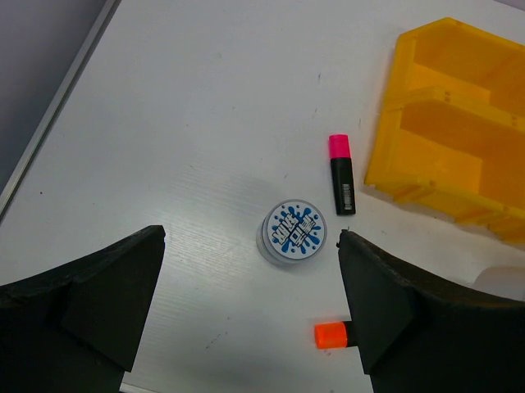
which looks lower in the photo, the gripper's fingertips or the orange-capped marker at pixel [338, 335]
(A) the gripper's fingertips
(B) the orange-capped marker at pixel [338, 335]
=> (B)
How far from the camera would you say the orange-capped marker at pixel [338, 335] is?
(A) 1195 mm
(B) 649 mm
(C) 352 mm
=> (C)
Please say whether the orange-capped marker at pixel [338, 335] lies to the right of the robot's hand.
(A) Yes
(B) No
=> (A)
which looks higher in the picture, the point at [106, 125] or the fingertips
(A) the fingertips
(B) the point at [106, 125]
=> (B)
